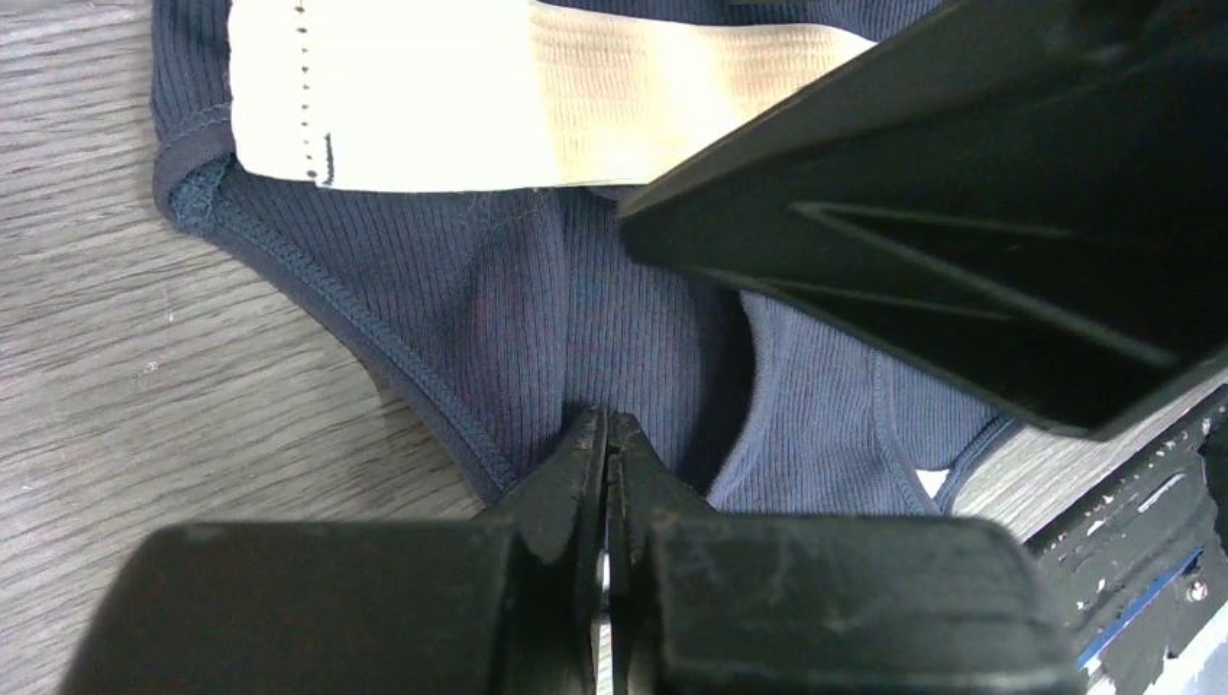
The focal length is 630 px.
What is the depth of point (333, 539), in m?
0.034
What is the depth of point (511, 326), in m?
0.128
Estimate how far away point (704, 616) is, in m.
0.031
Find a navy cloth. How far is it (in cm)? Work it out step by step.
Location: (480, 290)
Endpoints: (448, 452), (598, 192)
Apparent size = sqrt((598 - 448)^2 + (452 - 192)^2) = 300 px
Actual size: about 6.4 cm
Depth = focal length * actual size / apparent size = 630 * 6.4 / 300 = 13.4 cm
